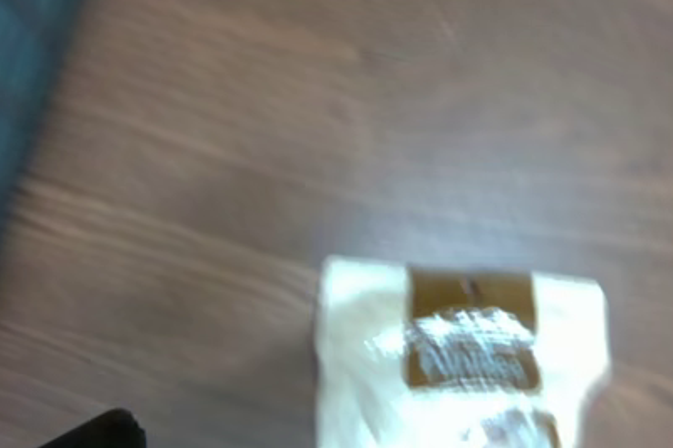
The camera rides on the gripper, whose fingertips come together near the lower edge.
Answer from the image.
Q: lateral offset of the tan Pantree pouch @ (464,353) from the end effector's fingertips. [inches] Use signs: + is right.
1.1

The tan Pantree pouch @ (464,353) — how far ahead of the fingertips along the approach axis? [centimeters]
16.6

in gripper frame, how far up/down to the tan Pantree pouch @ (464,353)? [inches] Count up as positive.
-4.2

